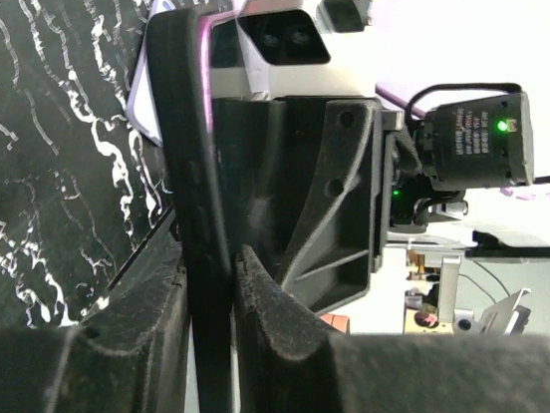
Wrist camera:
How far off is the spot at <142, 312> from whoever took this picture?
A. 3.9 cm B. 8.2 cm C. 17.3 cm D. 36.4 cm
B

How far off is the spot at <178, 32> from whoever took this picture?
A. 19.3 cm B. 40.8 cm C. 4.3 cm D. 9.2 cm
D

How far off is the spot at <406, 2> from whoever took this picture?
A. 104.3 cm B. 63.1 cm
B

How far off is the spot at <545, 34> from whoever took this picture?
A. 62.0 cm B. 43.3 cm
A

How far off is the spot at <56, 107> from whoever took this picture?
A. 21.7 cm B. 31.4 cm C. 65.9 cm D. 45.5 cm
B

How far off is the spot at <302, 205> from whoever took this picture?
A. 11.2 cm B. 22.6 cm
B

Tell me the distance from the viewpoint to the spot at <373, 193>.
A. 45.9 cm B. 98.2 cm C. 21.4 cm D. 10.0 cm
C

